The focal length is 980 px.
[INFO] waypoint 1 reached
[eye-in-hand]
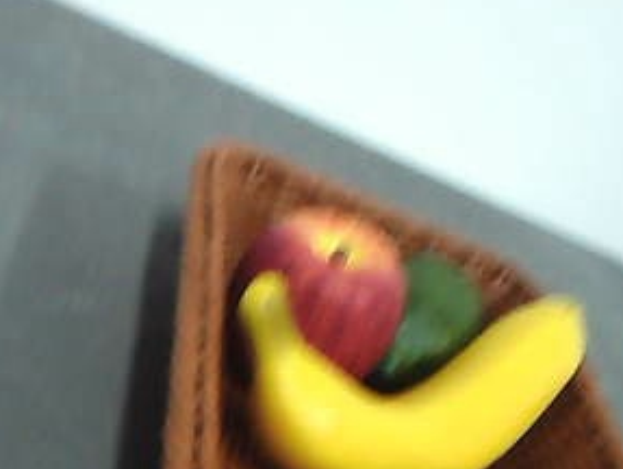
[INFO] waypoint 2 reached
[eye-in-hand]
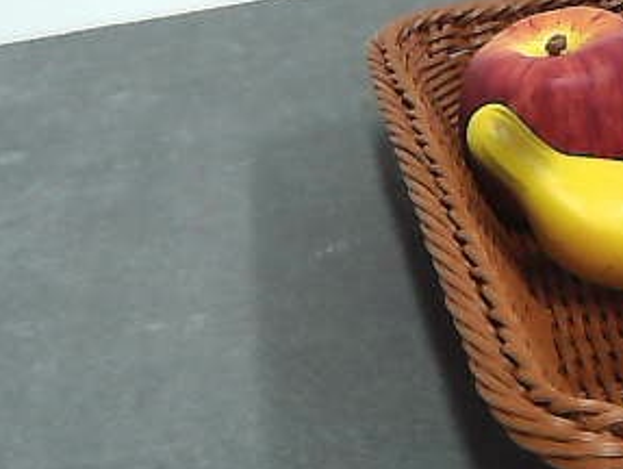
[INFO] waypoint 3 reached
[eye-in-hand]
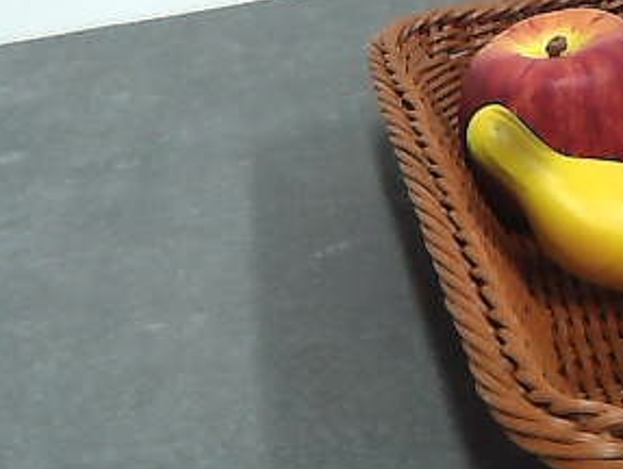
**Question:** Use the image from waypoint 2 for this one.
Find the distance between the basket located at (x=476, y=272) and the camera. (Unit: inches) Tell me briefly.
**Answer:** About 10.4 inches.

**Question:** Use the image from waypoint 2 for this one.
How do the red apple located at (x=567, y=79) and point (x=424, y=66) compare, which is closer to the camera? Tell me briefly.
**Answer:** Should be the red apple located at (x=567, y=79).

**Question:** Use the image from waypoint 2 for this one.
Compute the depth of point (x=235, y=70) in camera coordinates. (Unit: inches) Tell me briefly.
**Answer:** 24.2 inches or so.

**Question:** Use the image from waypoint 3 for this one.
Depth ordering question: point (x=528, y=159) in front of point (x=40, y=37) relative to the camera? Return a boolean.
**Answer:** true

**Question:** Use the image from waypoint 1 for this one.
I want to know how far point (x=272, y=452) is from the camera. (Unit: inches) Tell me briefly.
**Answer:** Roughly 13.5 inches from the viewpoint.

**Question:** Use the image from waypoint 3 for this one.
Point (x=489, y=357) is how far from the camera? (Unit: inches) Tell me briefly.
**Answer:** Around 9.2 inches.

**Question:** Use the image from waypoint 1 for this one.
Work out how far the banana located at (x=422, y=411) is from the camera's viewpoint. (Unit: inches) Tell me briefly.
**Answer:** The depth is 14.5 inches.

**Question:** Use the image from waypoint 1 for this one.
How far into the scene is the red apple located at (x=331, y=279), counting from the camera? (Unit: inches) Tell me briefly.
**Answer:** That's 14.7 inches.

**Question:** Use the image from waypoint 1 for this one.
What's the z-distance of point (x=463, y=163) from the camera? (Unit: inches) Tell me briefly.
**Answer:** Point (x=463, y=163) sits about 31.2 inches away.

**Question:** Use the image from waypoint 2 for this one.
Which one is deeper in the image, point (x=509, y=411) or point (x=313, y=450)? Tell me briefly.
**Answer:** Point (x=313, y=450) is farther.

